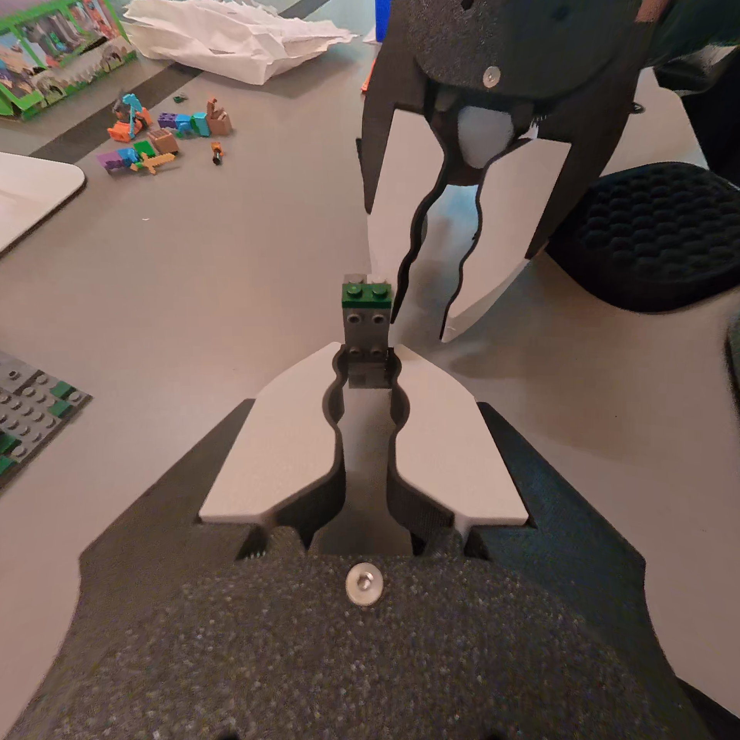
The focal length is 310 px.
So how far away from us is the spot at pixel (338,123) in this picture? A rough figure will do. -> 0.33 m
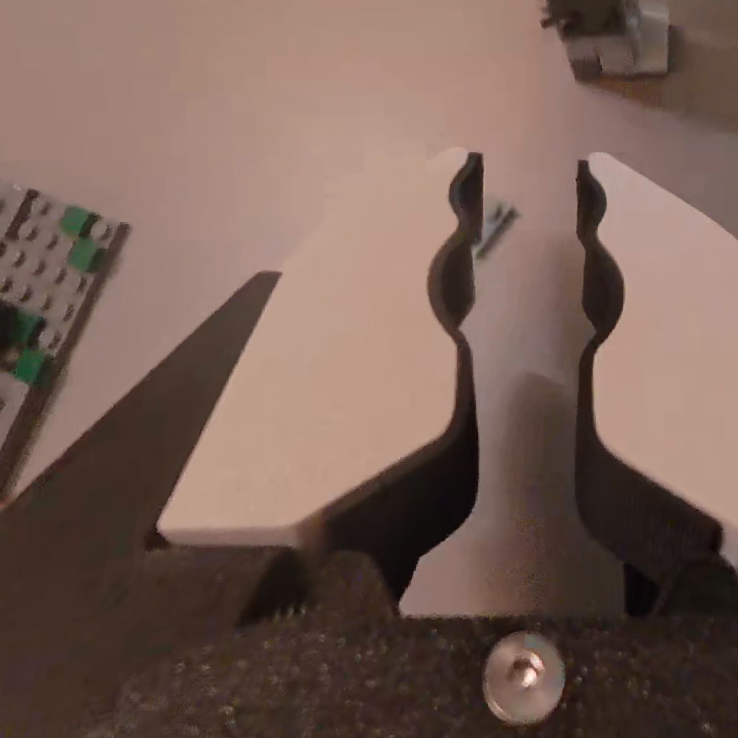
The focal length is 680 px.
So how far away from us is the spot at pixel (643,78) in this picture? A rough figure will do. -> 0.15 m
